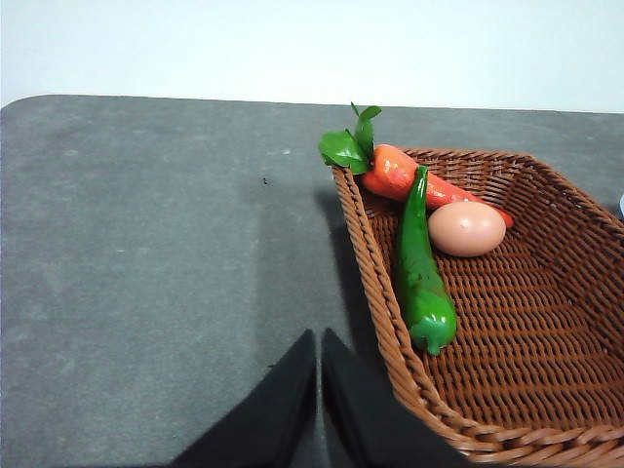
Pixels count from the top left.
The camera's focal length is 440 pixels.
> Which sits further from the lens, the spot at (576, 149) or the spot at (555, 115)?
spot at (555, 115)
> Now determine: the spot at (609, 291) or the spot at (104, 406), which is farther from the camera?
spot at (609, 291)
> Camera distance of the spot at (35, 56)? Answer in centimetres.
64.6
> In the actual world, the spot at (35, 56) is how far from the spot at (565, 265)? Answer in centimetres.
73.2
